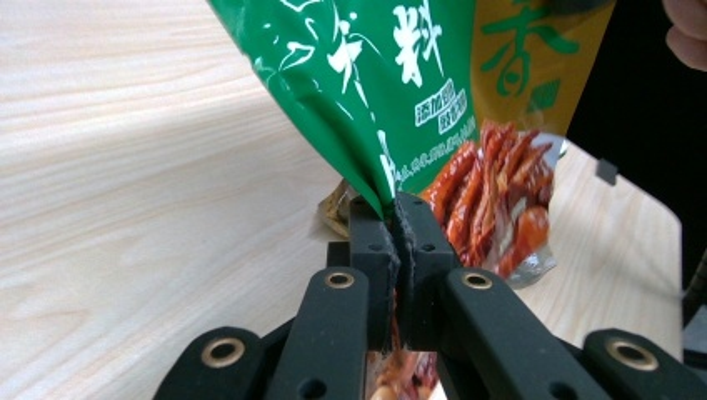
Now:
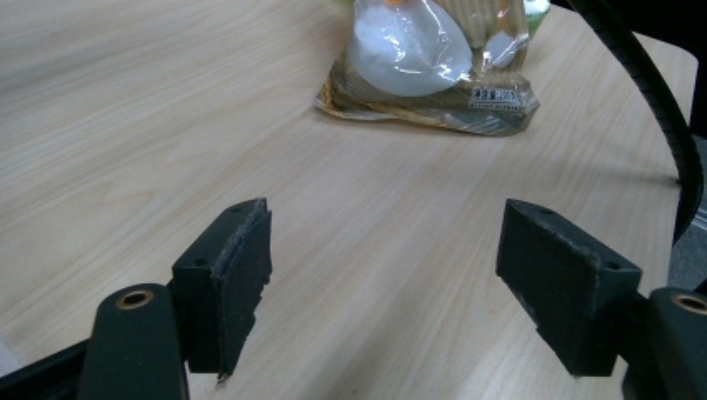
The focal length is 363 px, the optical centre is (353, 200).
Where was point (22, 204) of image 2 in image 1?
out of view
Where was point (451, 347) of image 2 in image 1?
out of view
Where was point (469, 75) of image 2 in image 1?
hidden
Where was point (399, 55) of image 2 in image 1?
hidden
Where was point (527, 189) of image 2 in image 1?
hidden
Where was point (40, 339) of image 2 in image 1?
out of view
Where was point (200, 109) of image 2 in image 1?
[180, 189]
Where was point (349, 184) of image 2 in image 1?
hidden
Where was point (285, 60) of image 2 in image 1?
[291, 143]
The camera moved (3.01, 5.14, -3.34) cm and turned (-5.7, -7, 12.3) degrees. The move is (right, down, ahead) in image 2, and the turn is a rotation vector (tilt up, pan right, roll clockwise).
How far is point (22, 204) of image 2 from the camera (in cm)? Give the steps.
In image 1: out of view, so can't triangulate
Depth by eye ≈ 17.6 cm
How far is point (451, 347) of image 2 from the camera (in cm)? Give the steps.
In image 1: out of view, so can't triangulate
Depth by eye ≈ 15.3 cm
